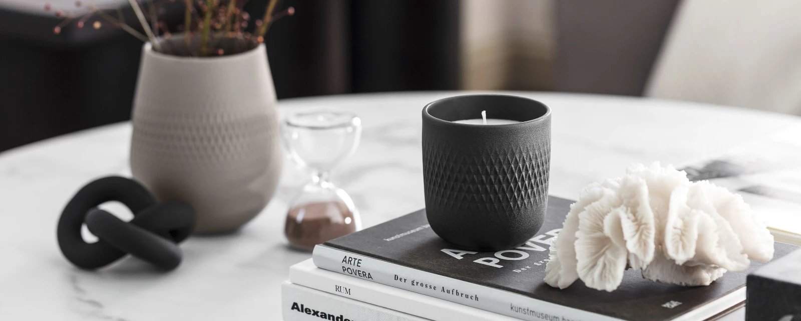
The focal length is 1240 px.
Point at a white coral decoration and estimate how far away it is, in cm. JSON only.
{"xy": [656, 232], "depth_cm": 74.1}
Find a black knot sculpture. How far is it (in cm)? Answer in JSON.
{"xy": [118, 232], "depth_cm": 95.5}
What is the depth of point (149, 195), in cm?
101.4
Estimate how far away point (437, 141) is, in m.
0.819
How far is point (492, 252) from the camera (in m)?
0.829
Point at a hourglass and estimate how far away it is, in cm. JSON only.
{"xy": [320, 160], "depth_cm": 102.0}
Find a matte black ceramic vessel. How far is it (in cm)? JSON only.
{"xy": [485, 170], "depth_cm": 81.1}
